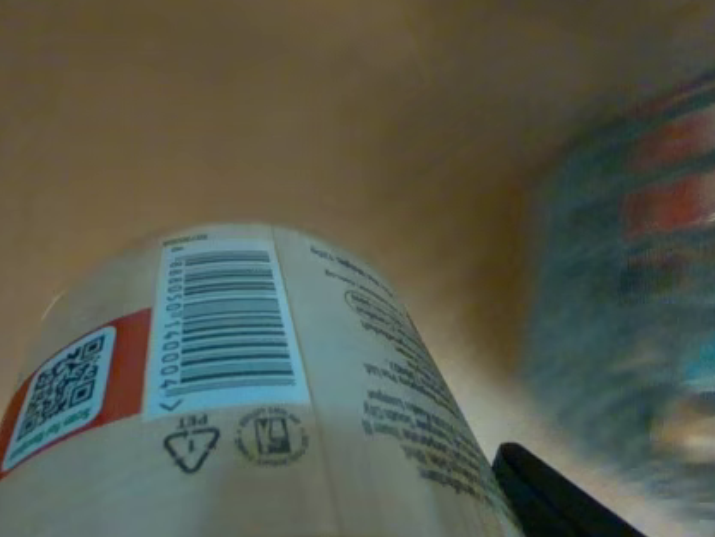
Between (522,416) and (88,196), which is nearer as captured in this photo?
(88,196)

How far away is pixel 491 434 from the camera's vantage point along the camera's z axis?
0.401m

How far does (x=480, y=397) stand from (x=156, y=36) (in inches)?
12.47

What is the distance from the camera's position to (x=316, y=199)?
36.0 centimetres

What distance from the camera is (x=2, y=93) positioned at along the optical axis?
0.976ft

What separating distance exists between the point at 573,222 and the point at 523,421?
143mm

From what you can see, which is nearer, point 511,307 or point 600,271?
point 600,271

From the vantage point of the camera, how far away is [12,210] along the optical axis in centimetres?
29.9

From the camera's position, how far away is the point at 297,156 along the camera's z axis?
1.167ft

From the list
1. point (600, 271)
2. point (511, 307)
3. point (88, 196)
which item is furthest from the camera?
point (511, 307)

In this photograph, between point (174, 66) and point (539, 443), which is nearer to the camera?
point (174, 66)

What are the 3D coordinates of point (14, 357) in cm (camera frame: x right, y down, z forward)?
(-19.8, 5.1, 29.8)

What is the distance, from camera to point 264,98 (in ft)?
1.144

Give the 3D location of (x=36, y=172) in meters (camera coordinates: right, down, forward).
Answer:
(-0.186, -0.056, 0.303)

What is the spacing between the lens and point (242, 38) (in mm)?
344

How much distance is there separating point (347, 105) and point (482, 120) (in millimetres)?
98

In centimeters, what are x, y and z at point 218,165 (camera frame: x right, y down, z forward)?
(-8.6, -6.4, 33.9)

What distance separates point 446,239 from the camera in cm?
39.0

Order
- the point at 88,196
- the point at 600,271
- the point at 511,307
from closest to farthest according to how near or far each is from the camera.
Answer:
the point at 88,196 → the point at 600,271 → the point at 511,307

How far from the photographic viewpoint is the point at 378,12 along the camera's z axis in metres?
0.375

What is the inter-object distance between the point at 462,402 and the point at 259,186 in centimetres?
20.2

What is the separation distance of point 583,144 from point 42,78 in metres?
0.350

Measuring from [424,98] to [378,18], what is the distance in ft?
0.199
